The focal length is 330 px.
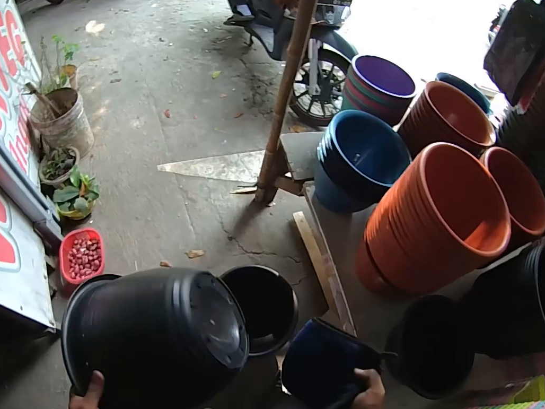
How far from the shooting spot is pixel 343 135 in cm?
101.5

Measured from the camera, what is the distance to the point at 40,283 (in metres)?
1.068

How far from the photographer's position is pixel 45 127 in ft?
4.548

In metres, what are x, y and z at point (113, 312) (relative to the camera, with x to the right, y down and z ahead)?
(-0.224, 0.149, 0.405)

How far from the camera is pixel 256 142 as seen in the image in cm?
185.9

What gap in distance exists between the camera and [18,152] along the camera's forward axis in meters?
1.185

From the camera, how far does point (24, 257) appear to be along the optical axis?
39.61 inches

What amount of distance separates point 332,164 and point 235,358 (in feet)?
2.198

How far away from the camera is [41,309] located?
3.306ft

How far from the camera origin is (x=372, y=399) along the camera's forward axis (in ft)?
1.201

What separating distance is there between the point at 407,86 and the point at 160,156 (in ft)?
4.312

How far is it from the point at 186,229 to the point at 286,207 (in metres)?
0.510

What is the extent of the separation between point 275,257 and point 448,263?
968 mm

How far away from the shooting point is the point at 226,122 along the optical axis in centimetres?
195.7

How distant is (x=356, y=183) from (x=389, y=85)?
1.330ft

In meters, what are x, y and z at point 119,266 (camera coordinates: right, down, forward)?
(-0.707, 0.277, 1.379)

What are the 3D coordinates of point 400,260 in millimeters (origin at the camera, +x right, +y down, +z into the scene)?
(298, 120, 708)
